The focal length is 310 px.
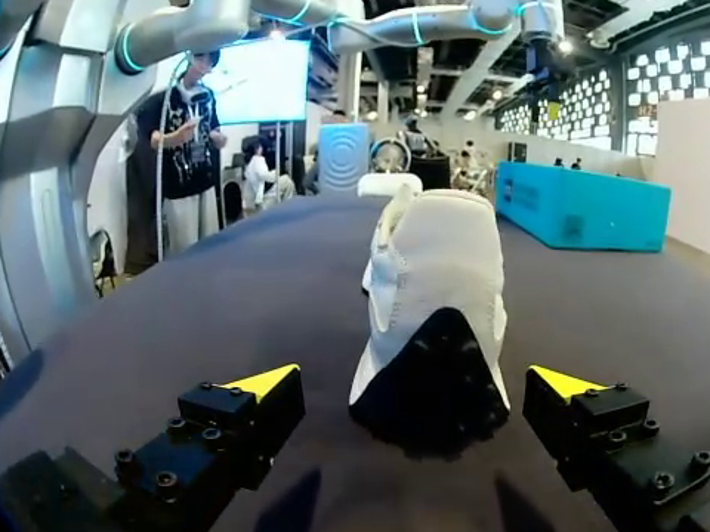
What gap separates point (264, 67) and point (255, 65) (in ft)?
0.227

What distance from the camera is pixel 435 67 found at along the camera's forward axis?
6629 mm

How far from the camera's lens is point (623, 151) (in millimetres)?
4018

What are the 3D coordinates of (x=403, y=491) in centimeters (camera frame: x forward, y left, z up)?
(11.6, -1.7, -10.5)

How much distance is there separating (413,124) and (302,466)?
3930 mm

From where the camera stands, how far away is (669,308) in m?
0.221

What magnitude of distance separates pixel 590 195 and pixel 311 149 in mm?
4945

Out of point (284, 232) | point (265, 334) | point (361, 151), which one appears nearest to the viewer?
point (265, 334)

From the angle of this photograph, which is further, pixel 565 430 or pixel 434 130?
pixel 434 130

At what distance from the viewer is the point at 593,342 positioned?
201mm

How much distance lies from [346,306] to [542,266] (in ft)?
0.915

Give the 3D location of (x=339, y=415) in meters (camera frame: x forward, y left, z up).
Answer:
(0.167, 0.012, -0.087)

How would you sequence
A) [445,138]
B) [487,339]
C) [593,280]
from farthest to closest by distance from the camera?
1. [445,138]
2. [593,280]
3. [487,339]

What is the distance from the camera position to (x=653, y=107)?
2.967 metres

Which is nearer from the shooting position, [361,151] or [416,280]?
[416,280]

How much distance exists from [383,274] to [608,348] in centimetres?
20.8

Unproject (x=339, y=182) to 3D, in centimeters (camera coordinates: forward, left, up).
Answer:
(331.7, 18.6, 90.3)

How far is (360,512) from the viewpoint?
4.21 inches

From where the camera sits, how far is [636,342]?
0.184m

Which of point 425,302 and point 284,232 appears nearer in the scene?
point 425,302

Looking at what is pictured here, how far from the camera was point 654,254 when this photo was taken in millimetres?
397

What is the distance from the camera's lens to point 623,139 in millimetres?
3939

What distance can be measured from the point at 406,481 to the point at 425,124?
7.409m
